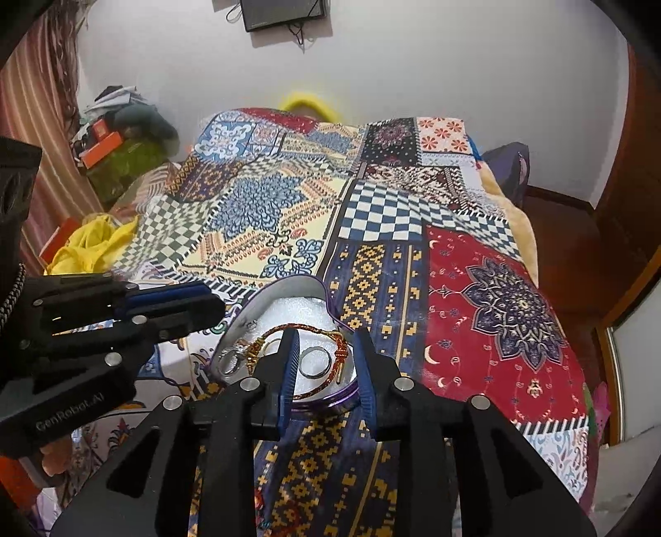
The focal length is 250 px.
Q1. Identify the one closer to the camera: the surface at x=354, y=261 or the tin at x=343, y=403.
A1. the tin at x=343, y=403

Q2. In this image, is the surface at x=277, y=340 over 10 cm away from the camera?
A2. yes

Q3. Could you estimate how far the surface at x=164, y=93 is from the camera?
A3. 107.6 cm

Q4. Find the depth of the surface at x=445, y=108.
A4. 99.6 cm

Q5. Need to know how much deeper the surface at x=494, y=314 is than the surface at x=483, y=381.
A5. 3.1 cm

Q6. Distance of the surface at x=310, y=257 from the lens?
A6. 24.5 cm

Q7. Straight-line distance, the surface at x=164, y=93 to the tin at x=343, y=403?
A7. 183.9 cm

